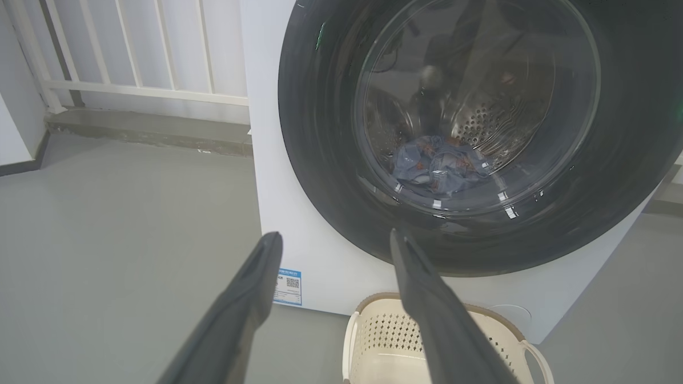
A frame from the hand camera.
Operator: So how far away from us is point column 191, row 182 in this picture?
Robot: ~1083 millimeters
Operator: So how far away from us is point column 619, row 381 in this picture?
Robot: ~510 millimeters
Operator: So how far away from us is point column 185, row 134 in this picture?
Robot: ~1234 millimeters
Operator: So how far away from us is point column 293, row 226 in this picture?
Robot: ~504 millimeters
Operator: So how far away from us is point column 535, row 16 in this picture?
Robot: ~303 millimeters
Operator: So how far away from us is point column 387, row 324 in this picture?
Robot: ~529 millimeters
